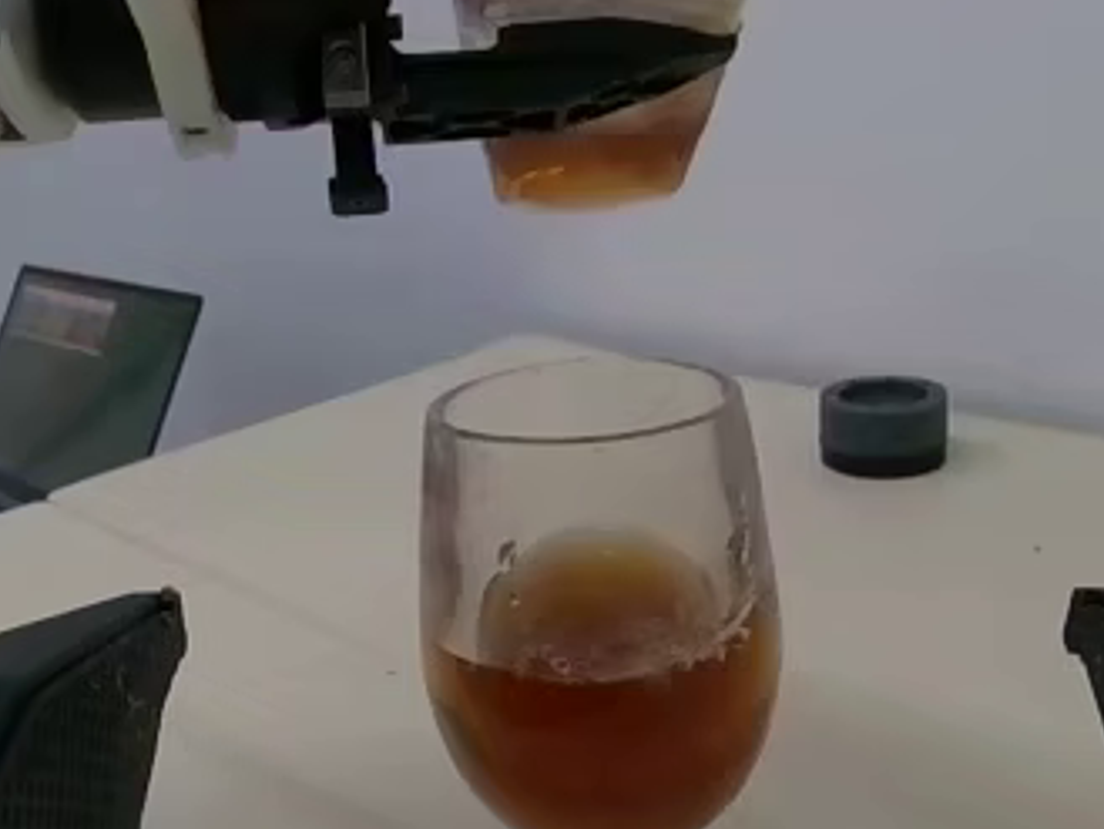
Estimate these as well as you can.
> Can you estimate how wide the small dark cap actually is in cm? Number only.
6.0
> which one is more distant the small dark cap or the drink
small dark cap
